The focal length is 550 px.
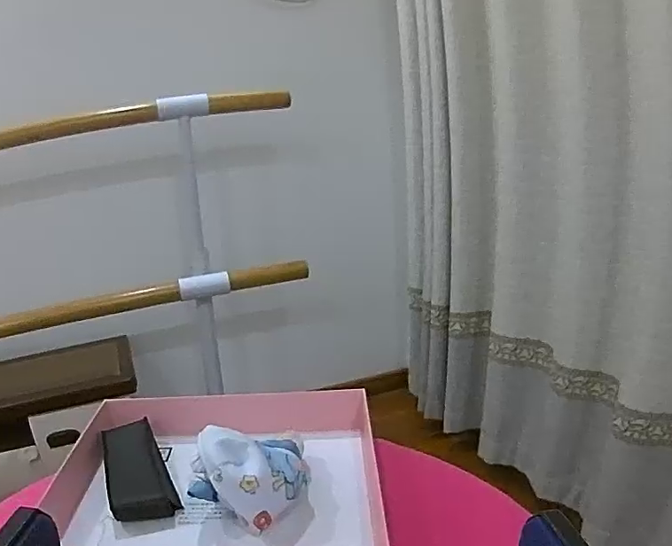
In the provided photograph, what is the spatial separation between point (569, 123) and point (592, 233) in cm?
24.3

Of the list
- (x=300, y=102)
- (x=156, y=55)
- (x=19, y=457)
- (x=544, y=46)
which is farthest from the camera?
(x=300, y=102)

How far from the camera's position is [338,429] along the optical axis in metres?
0.57

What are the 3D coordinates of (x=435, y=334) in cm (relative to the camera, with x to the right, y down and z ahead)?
(31.7, 19.0, 171.6)

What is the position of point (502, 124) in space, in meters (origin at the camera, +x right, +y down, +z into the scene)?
(0.413, -0.378, 1.293)

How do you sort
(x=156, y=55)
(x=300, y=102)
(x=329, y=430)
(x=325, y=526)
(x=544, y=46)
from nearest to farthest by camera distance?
(x=325, y=526) → (x=329, y=430) → (x=544, y=46) → (x=156, y=55) → (x=300, y=102)

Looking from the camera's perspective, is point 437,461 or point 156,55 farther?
point 156,55

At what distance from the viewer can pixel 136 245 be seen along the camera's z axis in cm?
163.1

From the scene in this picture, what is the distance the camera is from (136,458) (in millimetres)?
482

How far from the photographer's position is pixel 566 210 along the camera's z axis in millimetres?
1180

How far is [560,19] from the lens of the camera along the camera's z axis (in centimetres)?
103.4

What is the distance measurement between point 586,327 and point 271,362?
44.48 inches

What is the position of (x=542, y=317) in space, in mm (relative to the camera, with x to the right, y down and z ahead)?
(544, 103, 1373)

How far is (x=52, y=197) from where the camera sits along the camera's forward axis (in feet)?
4.87

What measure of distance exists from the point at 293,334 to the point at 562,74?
1.26m

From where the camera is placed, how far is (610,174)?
1.06 m

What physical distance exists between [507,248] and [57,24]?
1.41 meters

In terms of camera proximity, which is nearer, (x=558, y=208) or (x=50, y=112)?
(x=558, y=208)

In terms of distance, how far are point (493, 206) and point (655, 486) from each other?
2.767ft

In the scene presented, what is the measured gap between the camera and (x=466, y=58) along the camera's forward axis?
4.414 feet

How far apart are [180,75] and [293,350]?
102.5 cm

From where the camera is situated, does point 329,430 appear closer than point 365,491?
No

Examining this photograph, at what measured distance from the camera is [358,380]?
2088mm
